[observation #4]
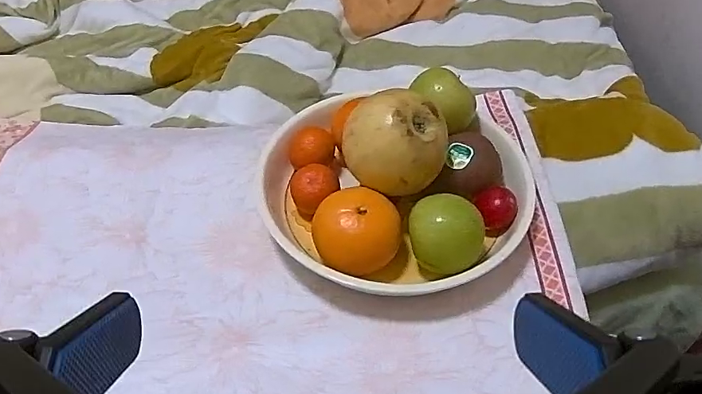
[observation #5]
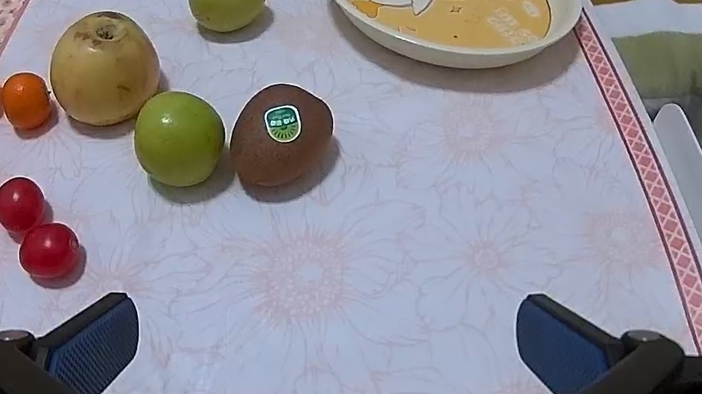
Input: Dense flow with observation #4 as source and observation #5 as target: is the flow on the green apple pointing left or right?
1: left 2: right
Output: 1
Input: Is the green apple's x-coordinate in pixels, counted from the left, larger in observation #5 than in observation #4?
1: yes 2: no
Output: 2
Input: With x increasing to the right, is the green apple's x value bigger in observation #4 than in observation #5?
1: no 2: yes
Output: 2
